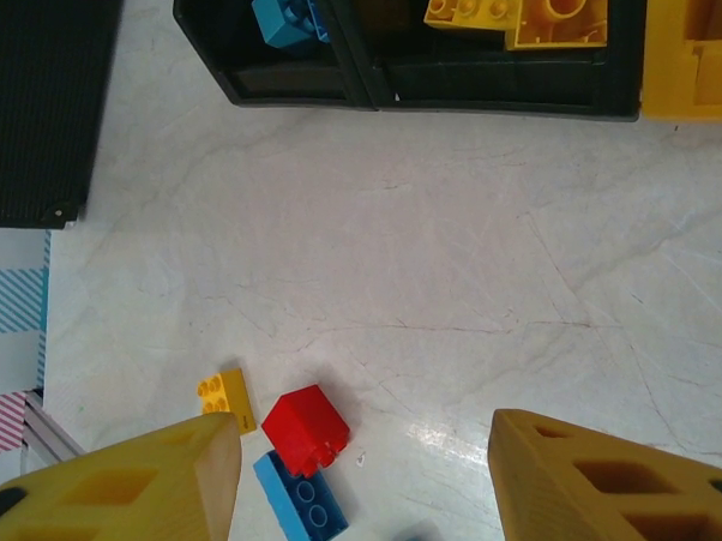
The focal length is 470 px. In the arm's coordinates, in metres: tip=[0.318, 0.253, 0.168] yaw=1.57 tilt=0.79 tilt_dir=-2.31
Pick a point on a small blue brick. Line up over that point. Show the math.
Small blue brick: pixel (308, 515)
Spot straight below the gripper: (564, 345)
Error right in the picture ≈ -0.148 m
Error up in the picture ≈ -0.114 m
Picture right, in the arm's axes = (cos(yaw), sin(yaw)) = (cos(1.57), sin(1.57)) = (0.001, 1.000)
Picture up, in the arm's axes = (-sin(yaw), cos(yaw)) = (-1.000, 0.001)
Move = error right × picture right + error up × picture up = -0.148 × (0.001, 1.000) + (-0.114) × (-1.000, 0.001) = (0.114, -0.148) m
Target = tip + move = (0.318, 0.253) + (0.114, -0.148) = (0.432, 0.105) m
Length of the move = √(0.114² + (-0.148)²) = 0.187 m
Already lined up (within 0.02 m)? 0.187 ≥ 0.02, so no
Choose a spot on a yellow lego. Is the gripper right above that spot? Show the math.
Yellow lego: pixel (223, 390)
Spot straight below the gripper: (564, 345)
Error right in the picture ≈ -0.233 m
Error up in the picture ≈ -0.049 m
Picture right, in the arm's axes = (cos(yaw), sin(yaw)) = (cos(1.57), sin(1.57)) = (0.001, 1.000)
Picture up, in the arm's axes = (-sin(yaw), cos(yaw)) = (-1.000, 0.001)
Move = error right × picture right + error up × picture up = -0.233 × (0.001, 1.000) + (-0.049) × (-1.000, 0.001) = (0.049, -0.233) m
Target = tip + move = (0.318, 0.253) + (0.049, -0.233) = (0.367, 0.020) m
Length of the move = √(0.049² + (-0.233)²) = 0.238 m
Lined up (within 0.02 m)? 0.238 ≥ 0.02, so no
